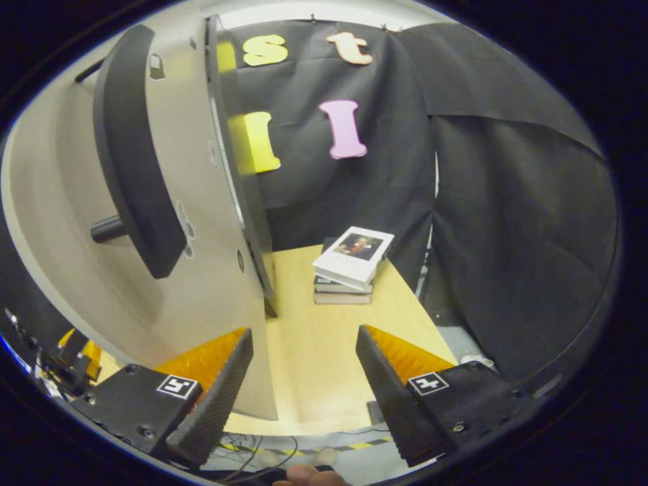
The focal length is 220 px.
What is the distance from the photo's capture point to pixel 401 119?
0.72 metres

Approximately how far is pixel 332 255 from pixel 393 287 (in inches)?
8.30

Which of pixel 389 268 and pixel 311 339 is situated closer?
pixel 311 339

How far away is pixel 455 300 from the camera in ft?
3.21

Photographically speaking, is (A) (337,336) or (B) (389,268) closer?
(A) (337,336)

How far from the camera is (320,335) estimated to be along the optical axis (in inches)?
19.38

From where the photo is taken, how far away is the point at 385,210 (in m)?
0.90

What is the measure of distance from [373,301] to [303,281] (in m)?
0.23

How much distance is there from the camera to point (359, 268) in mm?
566

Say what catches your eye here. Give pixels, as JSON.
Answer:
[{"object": "door", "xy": [135, 223]}, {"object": "handle", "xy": [135, 155]}]

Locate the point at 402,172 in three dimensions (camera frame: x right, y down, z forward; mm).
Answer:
(341, -338, 834)

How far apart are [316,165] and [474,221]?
70.9 centimetres

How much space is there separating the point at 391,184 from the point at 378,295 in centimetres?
53.8

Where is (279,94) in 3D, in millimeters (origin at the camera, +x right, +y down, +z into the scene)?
(-146, -642, 619)

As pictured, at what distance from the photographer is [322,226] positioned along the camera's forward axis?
0.89 meters

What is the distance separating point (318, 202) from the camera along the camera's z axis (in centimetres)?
84.0

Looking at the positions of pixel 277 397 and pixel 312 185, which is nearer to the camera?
pixel 277 397

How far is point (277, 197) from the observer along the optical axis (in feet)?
2.62
